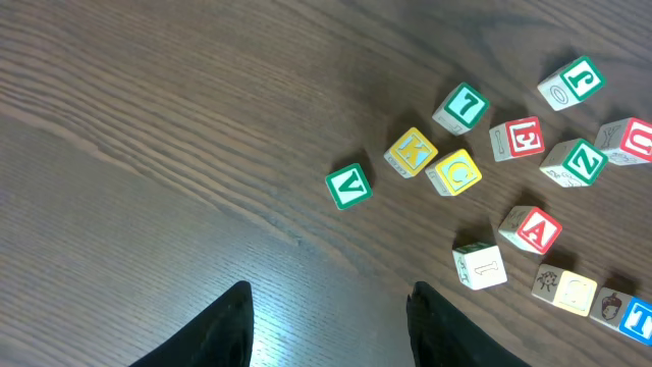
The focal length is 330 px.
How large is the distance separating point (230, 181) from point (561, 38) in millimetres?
337

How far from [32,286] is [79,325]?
0.055 metres

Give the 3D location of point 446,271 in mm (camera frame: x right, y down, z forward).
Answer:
(106, 79, 297)

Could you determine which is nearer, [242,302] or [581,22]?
[242,302]

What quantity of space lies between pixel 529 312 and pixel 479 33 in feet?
0.856

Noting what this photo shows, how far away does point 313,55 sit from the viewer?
306 millimetres

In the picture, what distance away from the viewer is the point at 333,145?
0.990 feet

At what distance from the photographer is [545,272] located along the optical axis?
0.942 feet

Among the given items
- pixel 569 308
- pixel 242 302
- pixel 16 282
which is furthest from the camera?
pixel 16 282

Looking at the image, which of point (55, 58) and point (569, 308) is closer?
point (569, 308)

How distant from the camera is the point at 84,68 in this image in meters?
0.304

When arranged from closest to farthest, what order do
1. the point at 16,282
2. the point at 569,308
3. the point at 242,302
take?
the point at 242,302 < the point at 569,308 < the point at 16,282

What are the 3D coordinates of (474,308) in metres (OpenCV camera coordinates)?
(0.131, 0.112, 0.295)

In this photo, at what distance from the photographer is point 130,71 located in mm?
304

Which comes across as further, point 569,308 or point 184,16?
point 184,16

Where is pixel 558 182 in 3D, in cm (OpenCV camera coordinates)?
(21.1, -0.1, 30.0)

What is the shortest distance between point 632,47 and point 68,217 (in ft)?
1.786

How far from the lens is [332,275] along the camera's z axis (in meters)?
0.296

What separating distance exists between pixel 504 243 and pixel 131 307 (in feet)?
1.116

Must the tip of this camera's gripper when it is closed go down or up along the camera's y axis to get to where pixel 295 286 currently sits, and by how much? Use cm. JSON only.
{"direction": "down", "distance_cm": 5.8}

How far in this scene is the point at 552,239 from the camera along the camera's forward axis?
0.880ft

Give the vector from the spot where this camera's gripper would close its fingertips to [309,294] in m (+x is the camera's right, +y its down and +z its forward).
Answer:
(-0.016, 0.064, 0.199)

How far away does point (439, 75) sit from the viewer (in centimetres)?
30.6

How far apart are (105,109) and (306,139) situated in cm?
18.7

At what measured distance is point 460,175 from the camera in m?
0.270

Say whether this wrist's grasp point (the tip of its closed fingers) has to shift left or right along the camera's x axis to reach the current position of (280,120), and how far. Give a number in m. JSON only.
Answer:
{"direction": "left", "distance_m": 0.043}

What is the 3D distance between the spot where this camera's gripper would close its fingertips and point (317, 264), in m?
0.205
